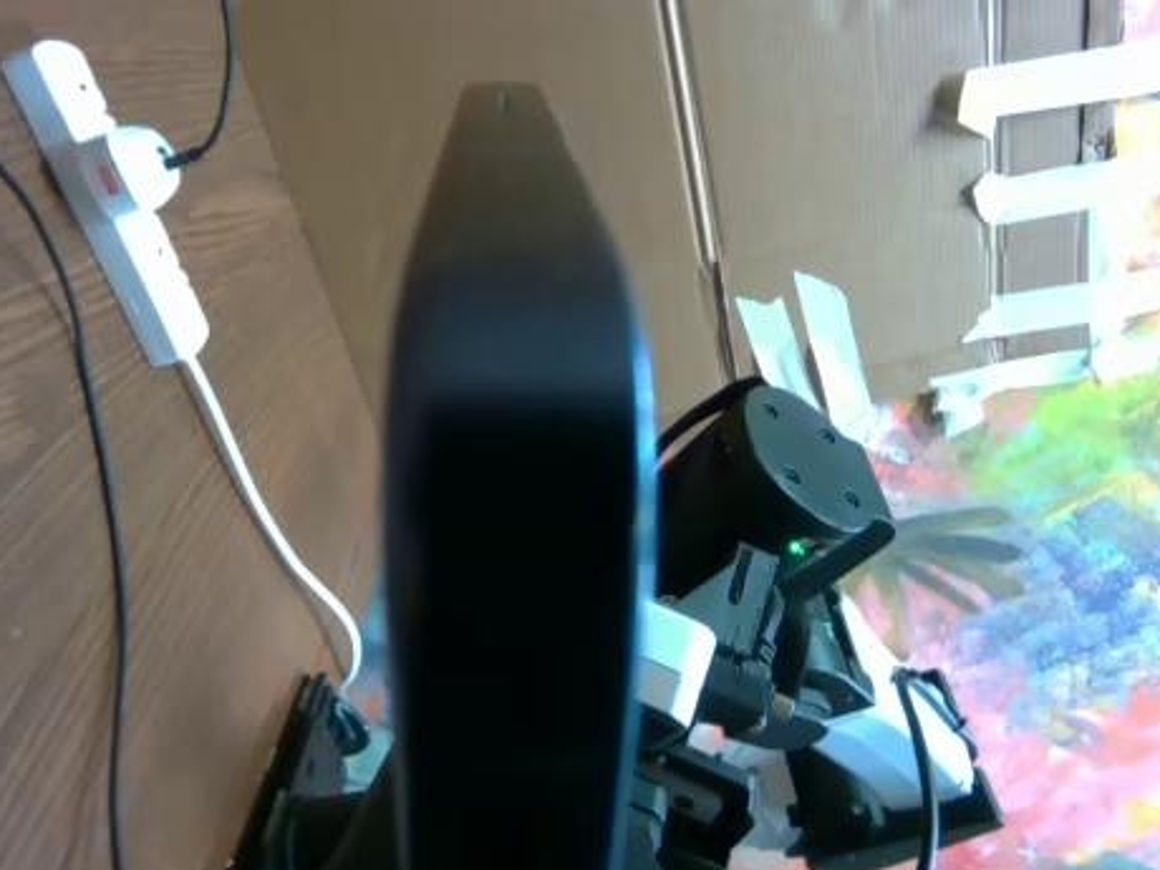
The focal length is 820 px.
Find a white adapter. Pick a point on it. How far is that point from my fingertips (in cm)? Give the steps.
Where the fingertips would meet: at (505, 746), depth ~ 9.5 cm
White adapter: at (104, 155), depth ~ 48.5 cm
Forward = object depth - fingertip depth = 48.5 - 9.5 = 39.0 cm
Right of the fingertips ~ -24.3 cm
Down from the fingertips ~ -21.3 cm
Straight-line distance = sqrt(forward**2 + right**2 + down**2) = sqrt(39.0**2 + (-24.3)**2 + (-21.3)**2) = 50.6 cm
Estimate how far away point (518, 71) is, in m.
0.82
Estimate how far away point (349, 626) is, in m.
0.74
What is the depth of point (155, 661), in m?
0.50
